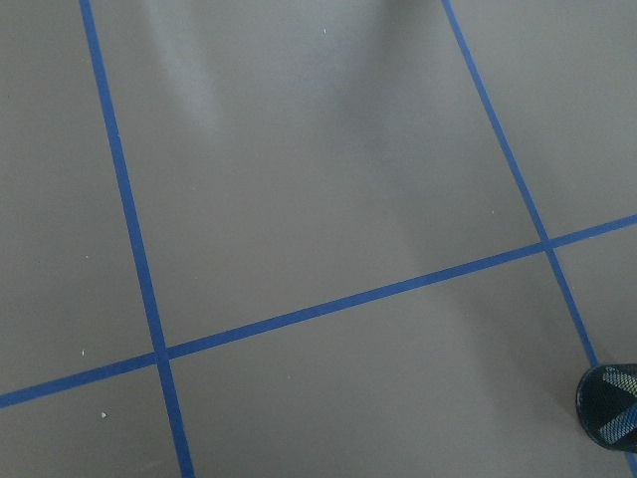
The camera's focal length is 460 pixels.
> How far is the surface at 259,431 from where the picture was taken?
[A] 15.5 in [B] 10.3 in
A
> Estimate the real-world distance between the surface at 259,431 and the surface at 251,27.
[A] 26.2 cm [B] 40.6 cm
B
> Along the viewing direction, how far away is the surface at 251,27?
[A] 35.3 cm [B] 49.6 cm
B
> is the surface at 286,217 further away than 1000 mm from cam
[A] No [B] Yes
A
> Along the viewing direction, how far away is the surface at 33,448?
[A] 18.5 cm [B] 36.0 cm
B
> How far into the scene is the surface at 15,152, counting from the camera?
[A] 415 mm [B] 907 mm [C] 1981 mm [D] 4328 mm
A
